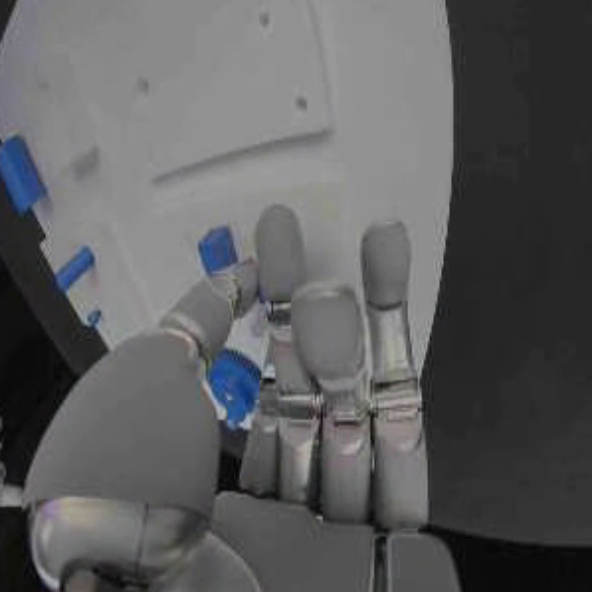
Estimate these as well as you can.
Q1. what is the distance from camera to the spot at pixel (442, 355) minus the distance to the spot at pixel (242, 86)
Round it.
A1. 5 cm.

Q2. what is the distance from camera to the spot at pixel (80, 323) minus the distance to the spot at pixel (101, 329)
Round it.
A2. 5 cm.

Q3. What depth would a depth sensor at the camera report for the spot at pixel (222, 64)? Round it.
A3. 10 cm.

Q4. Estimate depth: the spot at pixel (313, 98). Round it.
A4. 10 cm.

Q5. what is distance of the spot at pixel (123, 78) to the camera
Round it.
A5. 11 cm.

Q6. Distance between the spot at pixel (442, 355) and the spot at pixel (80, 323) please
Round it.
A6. 44 cm.

